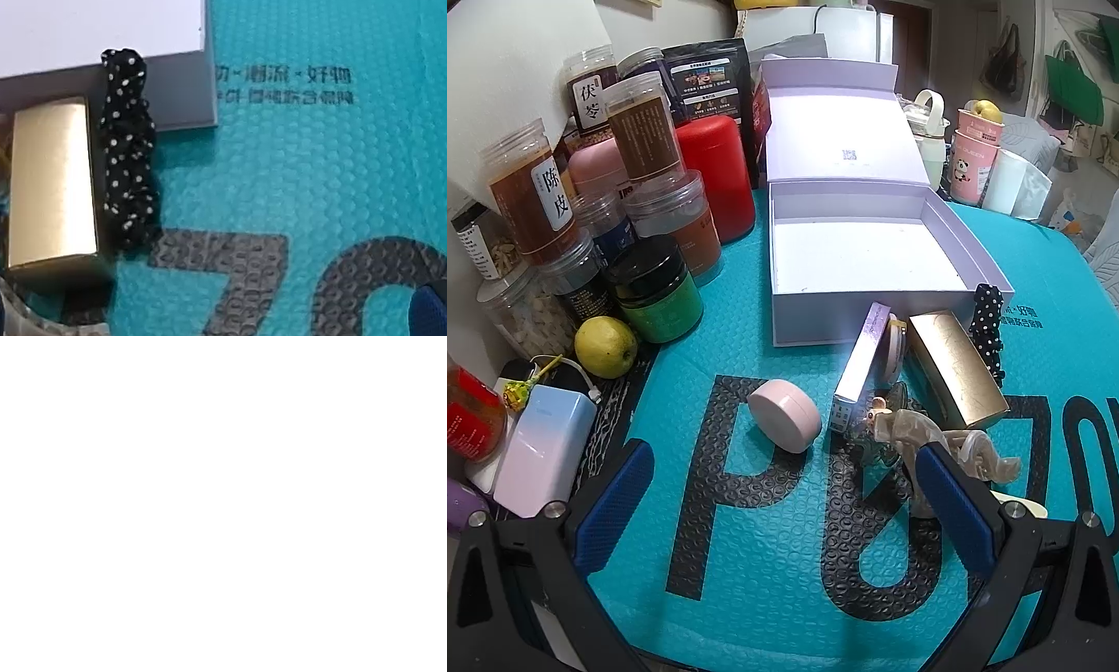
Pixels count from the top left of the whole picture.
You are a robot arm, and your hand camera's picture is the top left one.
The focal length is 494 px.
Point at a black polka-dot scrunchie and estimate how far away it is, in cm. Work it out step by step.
Pixel: (127, 141)
Edges: (120, 50), (136, 254)
Apparent span = √((136 − 120)² + (254 − 50)²) = 205 px
Physical span ≈ 10.5 cm
Distance = focal length × physical span / apparent span = 494 × 10.5 / 205 = 25.3 cm
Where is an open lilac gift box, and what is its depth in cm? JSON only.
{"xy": [66, 13], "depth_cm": 39.1}
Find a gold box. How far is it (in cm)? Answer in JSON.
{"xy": [55, 193], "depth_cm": 23.4}
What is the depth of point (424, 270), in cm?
22.5
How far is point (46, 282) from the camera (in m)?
0.226
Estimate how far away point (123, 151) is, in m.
0.245
